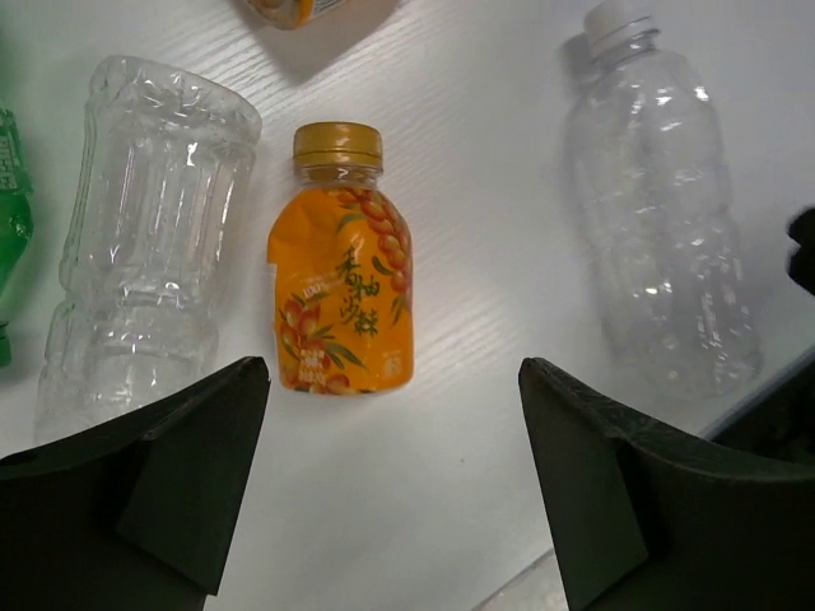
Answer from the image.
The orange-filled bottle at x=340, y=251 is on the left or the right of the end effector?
left
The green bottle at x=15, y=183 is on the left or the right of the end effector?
left
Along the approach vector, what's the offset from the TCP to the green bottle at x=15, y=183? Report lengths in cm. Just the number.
7.5
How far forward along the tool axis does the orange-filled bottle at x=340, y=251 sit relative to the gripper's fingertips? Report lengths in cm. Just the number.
6.5
